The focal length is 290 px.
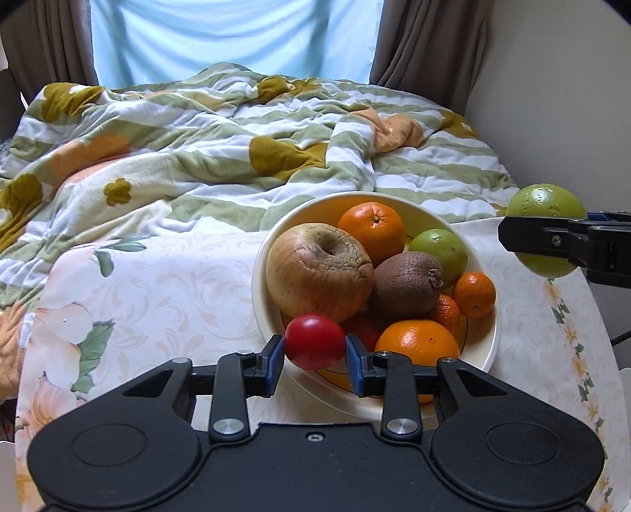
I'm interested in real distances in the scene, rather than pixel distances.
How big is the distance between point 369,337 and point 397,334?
0.083 feet

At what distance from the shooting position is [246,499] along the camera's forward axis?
0.131ft

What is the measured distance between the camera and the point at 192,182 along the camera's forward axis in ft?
1.806

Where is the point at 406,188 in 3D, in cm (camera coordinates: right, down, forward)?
(20.5, -19.6, 62.5)

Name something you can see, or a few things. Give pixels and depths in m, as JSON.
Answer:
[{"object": "small red tomato", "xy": [314, 341], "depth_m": 0.137}, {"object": "flowery cloth", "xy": [157, 292], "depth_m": 0.219}, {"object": "cream bowl", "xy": [491, 339], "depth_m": 0.190}, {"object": "kiwi", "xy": [408, 284], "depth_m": 0.179}, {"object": "small green fruit", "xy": [438, 247], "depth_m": 0.211}, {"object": "wrinkly brown apple", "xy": [318, 272], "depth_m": 0.167}]

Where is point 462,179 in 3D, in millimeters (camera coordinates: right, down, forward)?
(380, -248, 665)

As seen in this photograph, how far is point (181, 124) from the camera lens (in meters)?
0.628

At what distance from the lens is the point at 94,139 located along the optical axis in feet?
1.675

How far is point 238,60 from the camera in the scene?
1.005 metres

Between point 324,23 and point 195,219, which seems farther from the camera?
point 324,23

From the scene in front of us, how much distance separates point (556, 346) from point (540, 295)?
0.063 meters

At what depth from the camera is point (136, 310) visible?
207 millimetres

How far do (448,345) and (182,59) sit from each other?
4.688 ft

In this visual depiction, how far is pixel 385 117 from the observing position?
0.776 meters

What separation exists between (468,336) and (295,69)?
4.373 ft

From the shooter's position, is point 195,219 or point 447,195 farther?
point 447,195

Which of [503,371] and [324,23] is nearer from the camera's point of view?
[503,371]

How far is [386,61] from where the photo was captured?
99.6 cm
